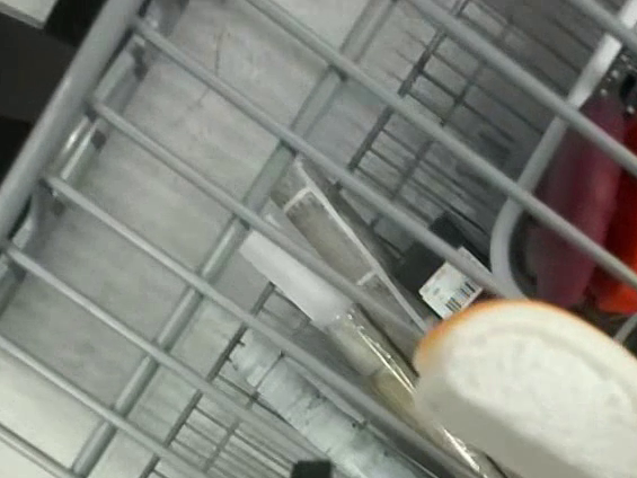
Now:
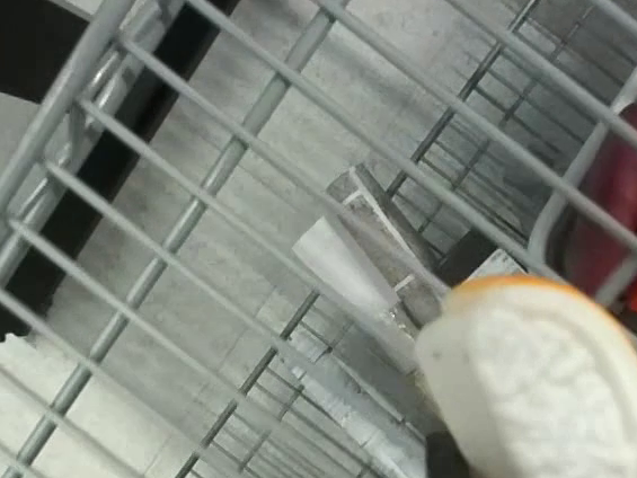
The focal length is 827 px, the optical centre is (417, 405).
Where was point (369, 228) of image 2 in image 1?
[320, 225]
